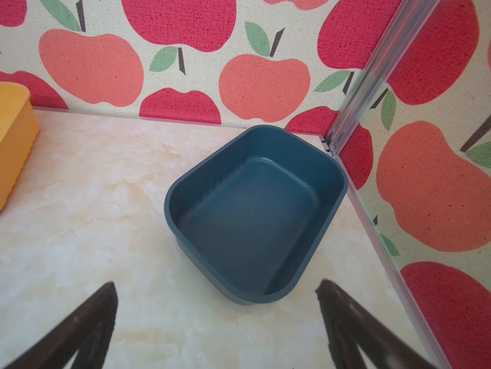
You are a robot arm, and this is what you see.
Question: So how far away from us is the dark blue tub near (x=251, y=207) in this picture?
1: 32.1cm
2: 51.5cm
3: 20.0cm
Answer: 1

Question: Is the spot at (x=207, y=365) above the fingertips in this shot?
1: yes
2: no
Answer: 2

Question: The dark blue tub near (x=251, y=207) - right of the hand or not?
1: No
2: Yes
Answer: 2

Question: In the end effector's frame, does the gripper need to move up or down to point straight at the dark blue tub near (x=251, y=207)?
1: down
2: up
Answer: 1

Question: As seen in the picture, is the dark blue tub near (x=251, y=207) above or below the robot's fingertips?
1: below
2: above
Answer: 2

